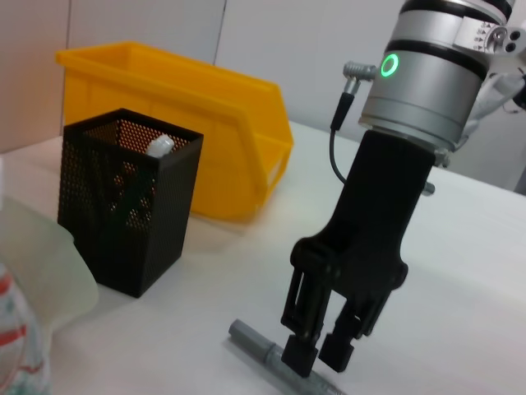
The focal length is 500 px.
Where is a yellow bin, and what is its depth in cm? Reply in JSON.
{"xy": [205, 106], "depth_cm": 43.8}
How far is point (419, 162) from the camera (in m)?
0.25
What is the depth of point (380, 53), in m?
0.84
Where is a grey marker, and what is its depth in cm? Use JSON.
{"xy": [260, 349], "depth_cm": 32.6}
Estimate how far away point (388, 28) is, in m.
0.82
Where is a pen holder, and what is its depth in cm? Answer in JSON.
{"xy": [128, 214], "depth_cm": 33.7}
